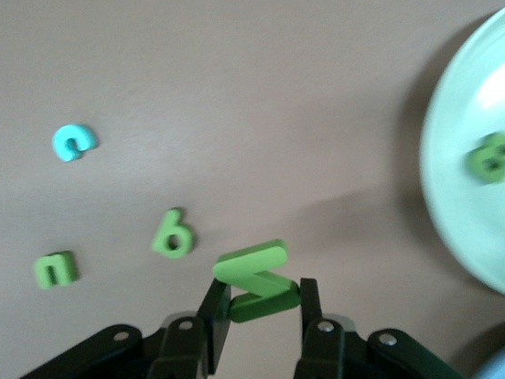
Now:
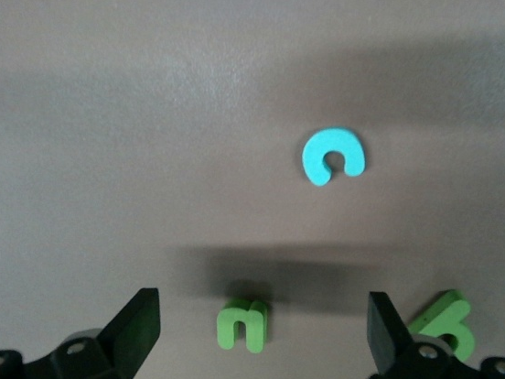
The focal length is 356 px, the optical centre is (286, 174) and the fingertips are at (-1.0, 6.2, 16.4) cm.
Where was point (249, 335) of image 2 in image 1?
[58, 274]
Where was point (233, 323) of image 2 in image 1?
[45, 267]
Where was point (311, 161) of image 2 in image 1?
[58, 147]
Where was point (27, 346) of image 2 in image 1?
out of view
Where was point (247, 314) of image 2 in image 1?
[52, 259]
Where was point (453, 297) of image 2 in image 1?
[170, 210]
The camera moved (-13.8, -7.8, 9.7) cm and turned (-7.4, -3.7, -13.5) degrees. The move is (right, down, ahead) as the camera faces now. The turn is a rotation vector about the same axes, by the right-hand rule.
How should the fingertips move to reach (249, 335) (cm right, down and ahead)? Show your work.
Match in image 1: (58, 274)
Lens distortion: small
Without the rotation = (58, 274) rotated by (7.4, 3.7, 13.5) degrees = (82, 174)
Shift in x = 82 − 249 = -167 px
Pixels from centre = 82 − 286 = -204 px
Depth = (focal length × move right − pixels from centre × move ahead) ÷ shift = (356 × (-13.8) − (-204) × 9.7) ÷ (-167) = (-4912.8 − (-1978.8)) ÷ (-167) = -2934 ÷ (-167) = 17.6 cm
Right of the camera = (x − centre x) × depth ÷ focal length = (249 − 286) × 17.6 ÷ 356 = -1.8 cm
Down from the camera = (y − centre y) × depth ÷ focal length = (335 − 174) × 17.6 ÷ 356 = 8.0 cm
From the fingertips = (right, down, depth) − fingertips = (-1.8, 8.0, 17.6) − (-1.0, 6.2, 16.4) = (-0.8, 1.8, 1.2) cm
Between the fingers? no
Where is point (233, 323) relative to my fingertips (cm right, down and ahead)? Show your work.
Match in image 1: (45, 267)
Lens distortion: small
Without the rotation = (45, 267) rotated by (7.4, 3.7, 13.5) degrees = (71, 164)
Shift in x = 71 − 233 = -162 px
Pixels from centre = 71 − 286 = -215 px
Depth = (focal length × move right − pixels from centre × move ahead) ÷ shift = (356 × (-13.8) − (-215) × 9.7) ÷ (-162) = (-4912.8 − (-2085.5)) ÷ (-162) = -2827.3 ÷ (-162) = 17.5 cm
Right of the camera = (x − centre x) × depth ÷ focal length = (233 − 286) × 17.5 ÷ 356 = -2.6 cm
Down from the camera = (y − centre y) × depth ÷ focal length = (323 − 174) × 17.5 ÷ 356 = 7.3 cm
From the fingertips = (right, down, depth) − fingertips = (-2.6, 7.3, 17.5) − (-1.0, 6.2, 16.4) = (-1.6, 1.1, 1.1) cm
Between the fingers? maybe
